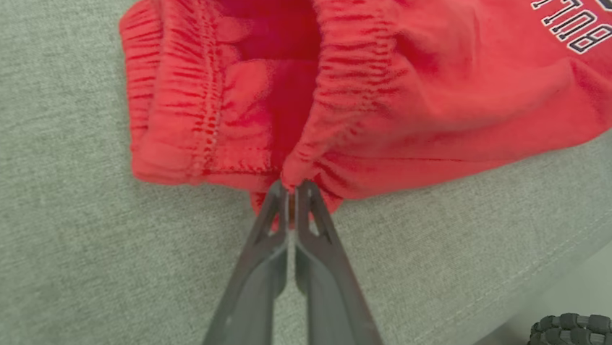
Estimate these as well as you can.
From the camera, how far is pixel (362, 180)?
Its depth is about 0.131 meters.

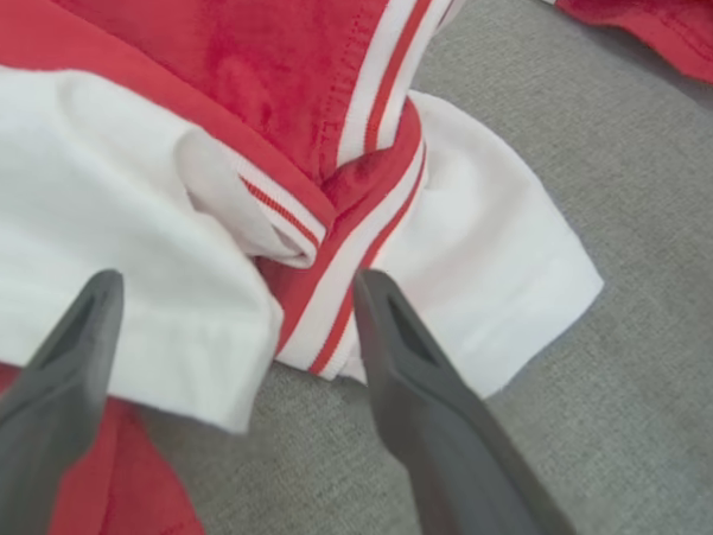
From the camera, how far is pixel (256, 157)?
Its depth is about 0.132 meters.

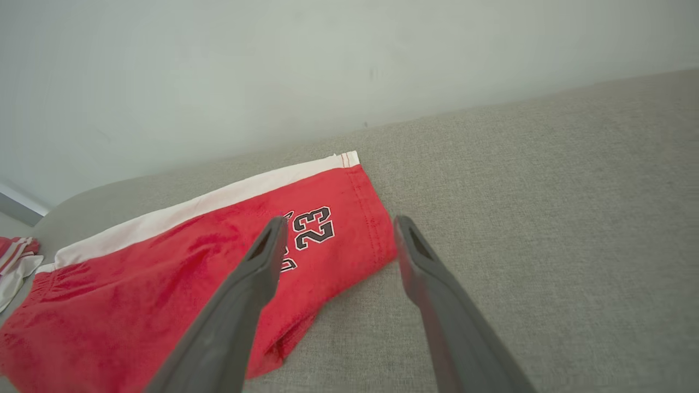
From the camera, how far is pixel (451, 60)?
Its depth is about 0.360 meters.

